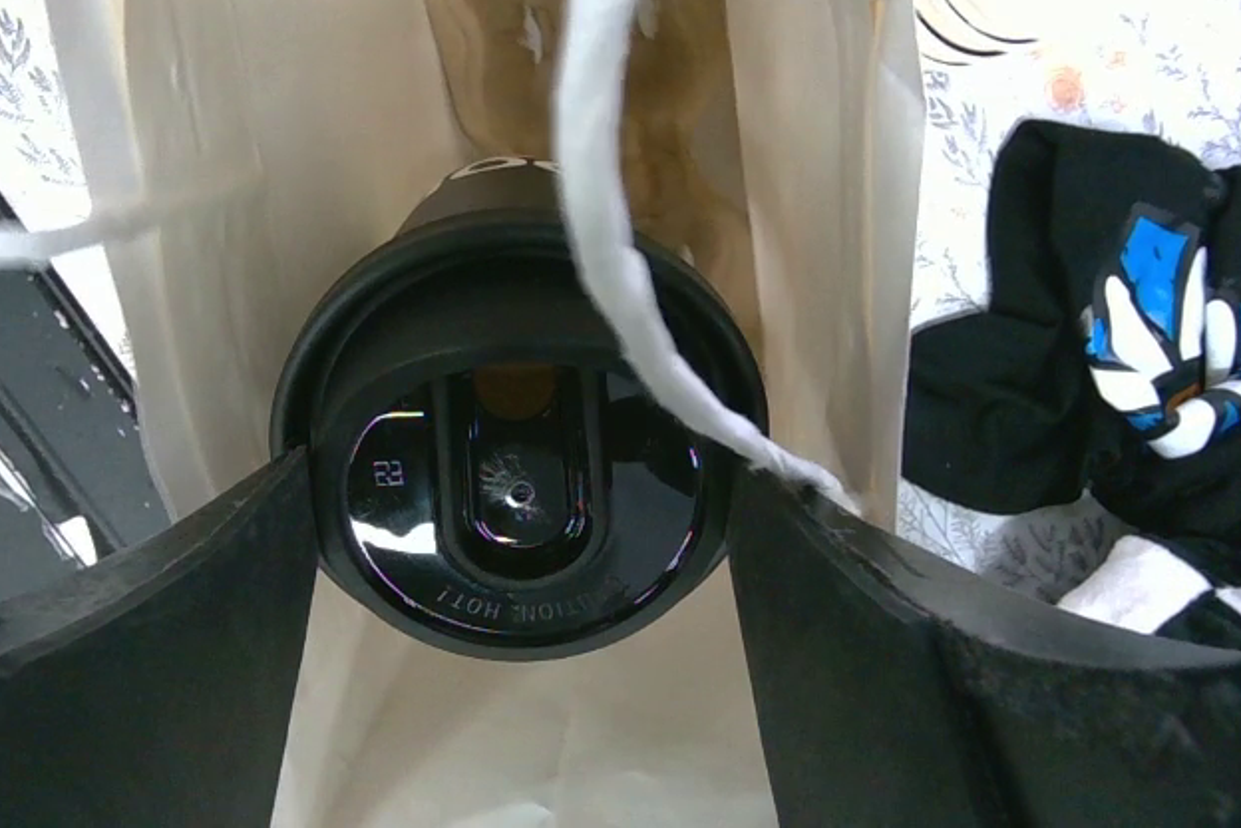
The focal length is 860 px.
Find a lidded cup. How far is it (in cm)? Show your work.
Location: (524, 558)
Endpoints: (366, 257), (612, 641)
Size in pixels = sqrt((612 - 366)**2 + (641 - 257)**2) = 456 px
Real size ~ 7.9 cm
Distance from the camera = focal length * real size / size in pixels = 860 * 7.9 / 456 = 14.9 cm
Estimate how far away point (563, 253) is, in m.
0.140
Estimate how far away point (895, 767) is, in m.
0.079
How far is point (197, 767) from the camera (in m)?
0.092
